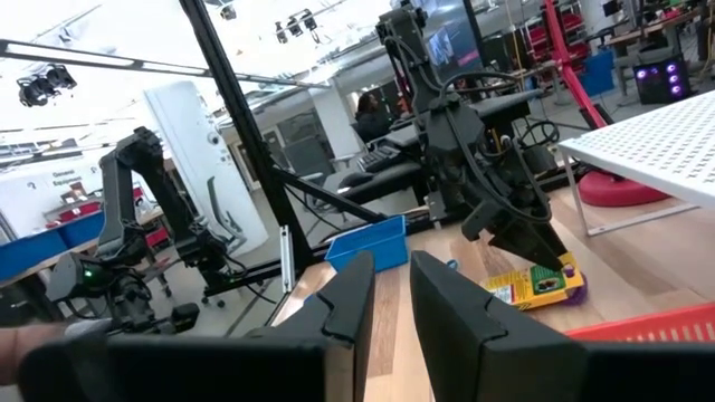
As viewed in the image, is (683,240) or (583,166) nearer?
(683,240)

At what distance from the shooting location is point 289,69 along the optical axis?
457.9 cm

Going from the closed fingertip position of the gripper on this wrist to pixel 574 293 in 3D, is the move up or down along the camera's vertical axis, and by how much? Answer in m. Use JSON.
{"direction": "down", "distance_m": 0.079}

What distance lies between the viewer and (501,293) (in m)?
0.435

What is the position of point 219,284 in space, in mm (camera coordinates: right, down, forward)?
(-342, 198, 896)

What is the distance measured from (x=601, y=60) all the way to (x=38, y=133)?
6.909 metres

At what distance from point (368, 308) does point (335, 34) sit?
504.0cm

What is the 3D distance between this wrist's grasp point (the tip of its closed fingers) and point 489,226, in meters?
0.345

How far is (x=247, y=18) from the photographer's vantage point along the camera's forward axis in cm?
434.8

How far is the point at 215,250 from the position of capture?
0.880 m

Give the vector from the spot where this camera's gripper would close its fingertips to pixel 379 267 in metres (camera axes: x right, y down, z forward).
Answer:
(0.027, 0.095, 0.543)

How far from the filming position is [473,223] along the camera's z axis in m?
0.401

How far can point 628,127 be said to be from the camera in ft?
1.416

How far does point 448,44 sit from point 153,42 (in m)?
3.872

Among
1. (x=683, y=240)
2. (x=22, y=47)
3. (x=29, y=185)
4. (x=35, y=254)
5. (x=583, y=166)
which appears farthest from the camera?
(x=29, y=185)

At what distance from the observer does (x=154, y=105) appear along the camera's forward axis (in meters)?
3.552

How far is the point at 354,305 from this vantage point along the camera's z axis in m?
0.071

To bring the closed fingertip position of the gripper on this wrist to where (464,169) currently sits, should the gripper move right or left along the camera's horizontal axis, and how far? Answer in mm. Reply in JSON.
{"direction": "right", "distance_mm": 117}

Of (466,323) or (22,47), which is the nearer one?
(466,323)

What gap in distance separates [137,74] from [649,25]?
6023 mm

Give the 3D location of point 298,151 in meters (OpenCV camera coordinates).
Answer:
(-0.657, -0.585, 4.033)

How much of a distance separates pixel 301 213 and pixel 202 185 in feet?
10.348

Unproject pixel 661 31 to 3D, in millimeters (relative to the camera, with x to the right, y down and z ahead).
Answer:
(3562, -2023, 4234)

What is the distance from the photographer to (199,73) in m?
4.192

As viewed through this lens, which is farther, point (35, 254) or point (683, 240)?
point (35, 254)

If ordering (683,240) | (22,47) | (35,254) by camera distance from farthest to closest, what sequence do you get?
(22,47), (35,254), (683,240)

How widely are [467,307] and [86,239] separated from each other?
11.370 ft
